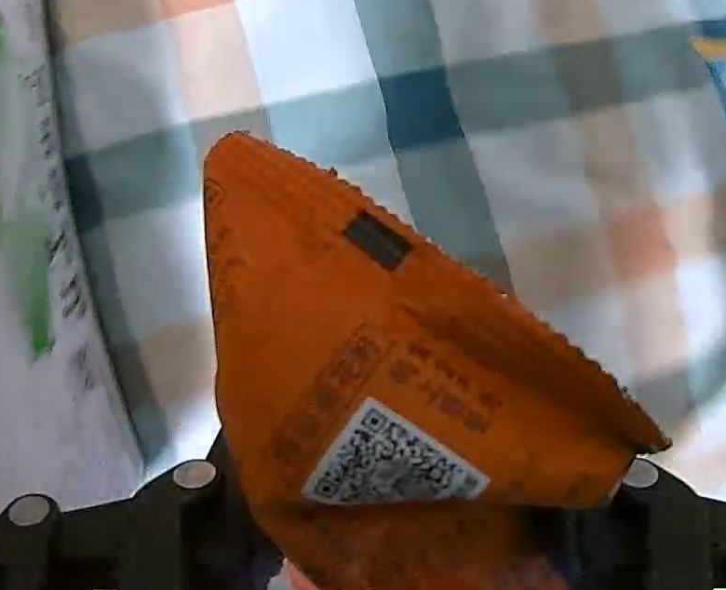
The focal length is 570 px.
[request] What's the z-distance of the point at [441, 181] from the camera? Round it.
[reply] Its depth is about 7 inches.
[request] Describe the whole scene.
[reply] A black gripper holds a crumpled orange packet with a QR code and dark printing on it. Behind it is a checked cloth in white, blue-grey, tan and peach. A white item with green patches and dark lettering is at the left edge.
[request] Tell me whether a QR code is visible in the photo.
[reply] Yes, a black and white QR code is visible on the orange packet.
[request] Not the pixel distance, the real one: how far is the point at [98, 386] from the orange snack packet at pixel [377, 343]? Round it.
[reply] Somewhere around 5 inches.
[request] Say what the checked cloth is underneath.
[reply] The checked cloth is under the orange packet held by the gripper and the white and green item at the left.
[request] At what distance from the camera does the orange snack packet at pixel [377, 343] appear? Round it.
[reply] The camera is 3 inches from the orange snack packet at pixel [377, 343].
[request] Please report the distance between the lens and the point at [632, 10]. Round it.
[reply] Maybe 6 inches.
